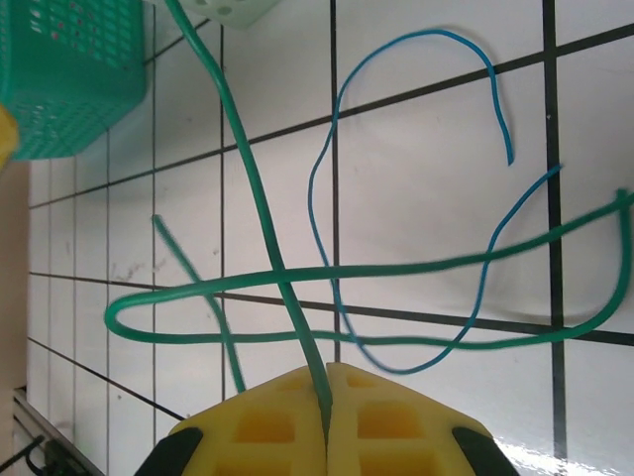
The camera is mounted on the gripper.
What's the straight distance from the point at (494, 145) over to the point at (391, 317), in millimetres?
My estimate is 86 millimetres.
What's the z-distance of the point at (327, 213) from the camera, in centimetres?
Somewhere near 20.8 centimetres.
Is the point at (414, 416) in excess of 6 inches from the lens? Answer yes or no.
no
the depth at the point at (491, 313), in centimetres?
That's 15.3 centimetres.
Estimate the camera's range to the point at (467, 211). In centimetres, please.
It's 15.9 centimetres away.
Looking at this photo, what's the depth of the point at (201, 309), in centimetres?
The point at (201, 309) sits about 28.5 centimetres away.
